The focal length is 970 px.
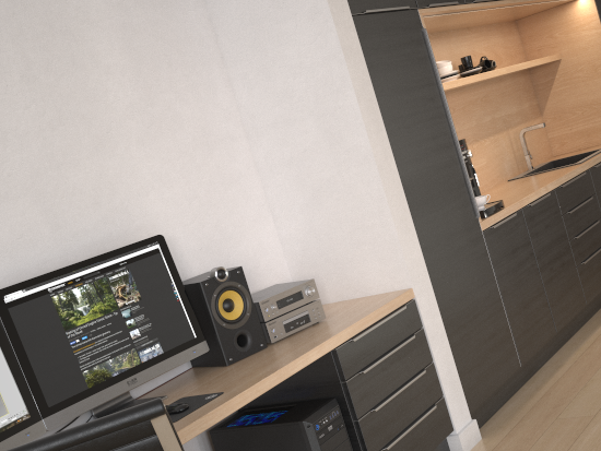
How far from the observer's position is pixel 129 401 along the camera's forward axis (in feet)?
11.3

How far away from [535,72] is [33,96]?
4431 millimetres

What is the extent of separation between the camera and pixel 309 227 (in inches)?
166

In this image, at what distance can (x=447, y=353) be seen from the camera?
4107 millimetres

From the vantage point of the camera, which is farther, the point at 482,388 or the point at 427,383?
the point at 482,388

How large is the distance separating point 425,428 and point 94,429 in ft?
6.62

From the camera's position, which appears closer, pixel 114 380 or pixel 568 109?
pixel 114 380

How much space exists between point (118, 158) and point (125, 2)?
65 centimetres

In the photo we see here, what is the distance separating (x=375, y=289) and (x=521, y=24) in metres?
3.54

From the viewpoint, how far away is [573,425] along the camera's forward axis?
3.98m

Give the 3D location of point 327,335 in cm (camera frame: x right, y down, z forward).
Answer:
(10, 41, 356)

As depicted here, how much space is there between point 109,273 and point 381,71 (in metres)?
1.51

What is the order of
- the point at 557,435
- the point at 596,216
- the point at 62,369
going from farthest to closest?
the point at 596,216 → the point at 557,435 → the point at 62,369

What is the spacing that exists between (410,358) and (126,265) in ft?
3.98

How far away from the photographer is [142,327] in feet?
11.1

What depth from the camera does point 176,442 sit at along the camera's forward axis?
2.22 m

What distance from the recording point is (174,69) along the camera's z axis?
13.2ft

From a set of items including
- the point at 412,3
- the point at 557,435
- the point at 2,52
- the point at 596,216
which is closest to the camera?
the point at 2,52

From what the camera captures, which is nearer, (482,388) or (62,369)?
(62,369)

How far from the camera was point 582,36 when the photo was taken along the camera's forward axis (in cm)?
668

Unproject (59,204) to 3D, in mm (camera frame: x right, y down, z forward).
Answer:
(-831, -71, 3425)

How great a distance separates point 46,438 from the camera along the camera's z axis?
213 centimetres

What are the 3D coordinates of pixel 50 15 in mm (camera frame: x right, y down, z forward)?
(-893, -753, 3566)
